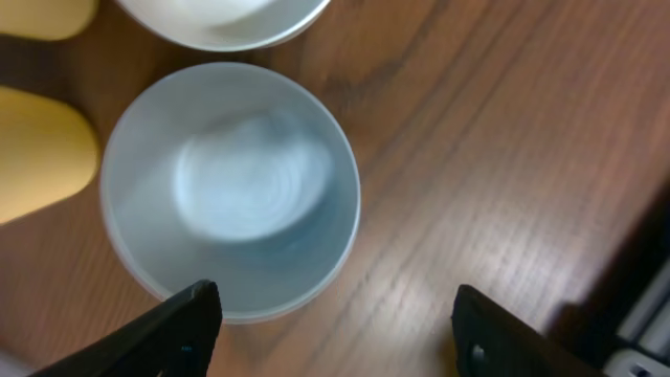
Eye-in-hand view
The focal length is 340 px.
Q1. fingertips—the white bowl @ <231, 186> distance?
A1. About 12.5 cm.

